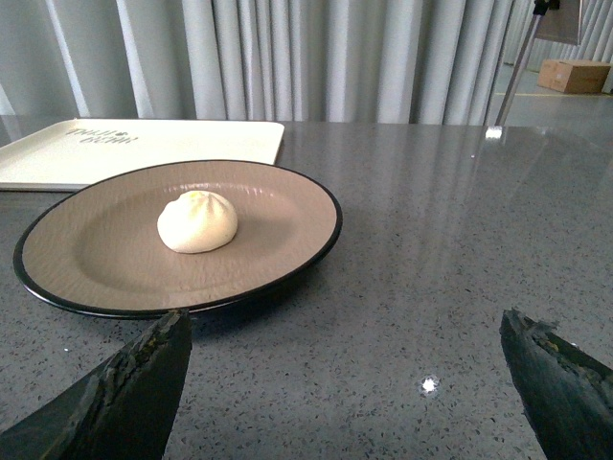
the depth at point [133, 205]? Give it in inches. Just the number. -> 12.8
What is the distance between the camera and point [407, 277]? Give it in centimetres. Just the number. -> 29.6
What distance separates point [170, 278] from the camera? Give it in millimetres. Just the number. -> 258
